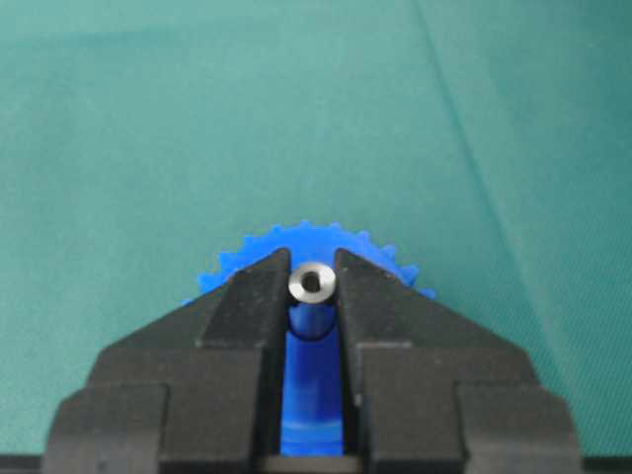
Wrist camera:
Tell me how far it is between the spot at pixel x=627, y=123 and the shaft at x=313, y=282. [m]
0.185 metres
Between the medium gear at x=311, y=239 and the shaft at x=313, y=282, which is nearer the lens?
the shaft
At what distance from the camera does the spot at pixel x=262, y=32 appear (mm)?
290 millimetres
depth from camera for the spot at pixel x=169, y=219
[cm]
24.2 centimetres
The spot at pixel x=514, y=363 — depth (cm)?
9.1 centimetres
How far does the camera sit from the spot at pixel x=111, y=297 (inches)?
8.9 inches
